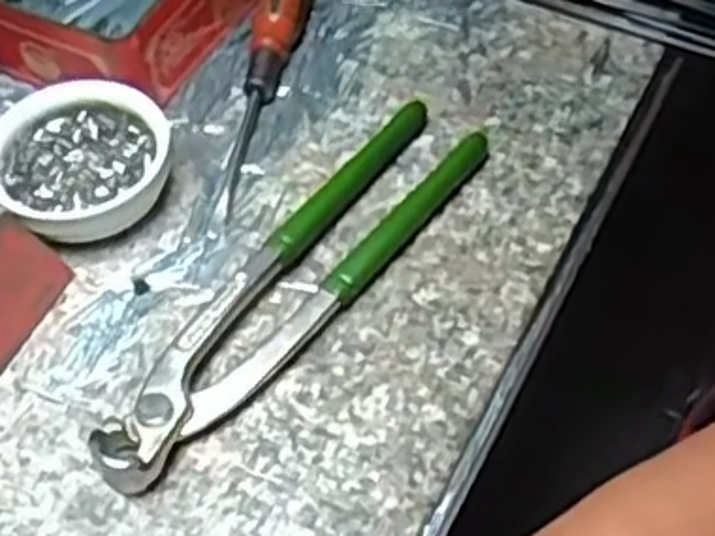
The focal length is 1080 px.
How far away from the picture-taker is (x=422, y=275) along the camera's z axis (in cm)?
41.5

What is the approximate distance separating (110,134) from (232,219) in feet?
0.213

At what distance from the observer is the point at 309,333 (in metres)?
0.398

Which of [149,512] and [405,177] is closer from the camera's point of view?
[149,512]

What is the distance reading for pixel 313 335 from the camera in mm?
398

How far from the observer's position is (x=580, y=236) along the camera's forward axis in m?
0.432

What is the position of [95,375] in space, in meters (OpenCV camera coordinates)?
(-0.097, 0.039, 0.390)

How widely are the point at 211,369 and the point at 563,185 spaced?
0.528 feet

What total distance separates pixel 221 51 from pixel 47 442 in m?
0.205

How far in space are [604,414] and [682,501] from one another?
2.205 feet

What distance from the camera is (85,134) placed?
44.8 cm

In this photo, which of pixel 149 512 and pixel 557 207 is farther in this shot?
pixel 557 207

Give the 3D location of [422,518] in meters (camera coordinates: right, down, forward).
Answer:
(0.021, 0.082, 0.355)

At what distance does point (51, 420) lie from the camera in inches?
14.90

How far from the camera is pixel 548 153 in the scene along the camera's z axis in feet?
1.482

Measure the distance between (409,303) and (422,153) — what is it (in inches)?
3.07

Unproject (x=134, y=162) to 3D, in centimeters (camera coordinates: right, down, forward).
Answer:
(-9.1, -4.3, 43.5)

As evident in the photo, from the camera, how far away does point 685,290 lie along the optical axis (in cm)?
92.2

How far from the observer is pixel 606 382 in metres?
0.956

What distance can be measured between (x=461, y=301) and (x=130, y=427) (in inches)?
5.16

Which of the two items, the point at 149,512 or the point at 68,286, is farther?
the point at 68,286
